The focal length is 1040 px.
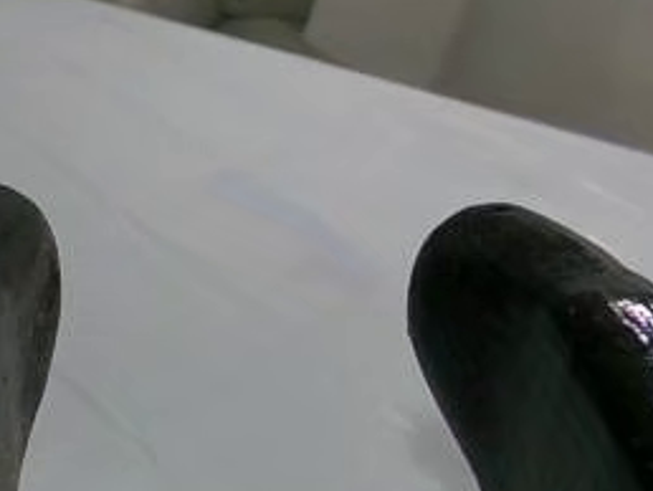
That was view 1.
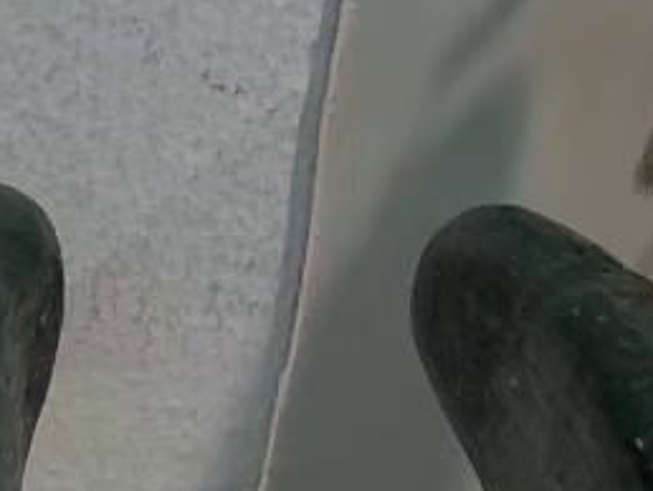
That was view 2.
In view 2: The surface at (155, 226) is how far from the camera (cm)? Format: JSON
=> {"estimate_cm": 16.1}
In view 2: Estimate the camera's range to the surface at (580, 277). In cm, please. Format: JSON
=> {"estimate_cm": 8.6}
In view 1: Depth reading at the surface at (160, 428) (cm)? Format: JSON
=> {"estimate_cm": 33.4}
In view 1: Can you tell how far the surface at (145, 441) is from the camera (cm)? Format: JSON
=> {"estimate_cm": 32.4}
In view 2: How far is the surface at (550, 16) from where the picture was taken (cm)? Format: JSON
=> {"estimate_cm": 17.0}
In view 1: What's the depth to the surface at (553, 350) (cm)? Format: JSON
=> {"estimate_cm": 8.1}
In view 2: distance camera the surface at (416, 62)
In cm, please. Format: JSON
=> {"estimate_cm": 16.6}
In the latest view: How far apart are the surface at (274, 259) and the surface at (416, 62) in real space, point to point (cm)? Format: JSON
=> {"estimate_cm": 4.0}
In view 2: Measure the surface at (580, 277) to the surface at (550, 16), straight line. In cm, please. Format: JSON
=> {"estimate_cm": 9.5}
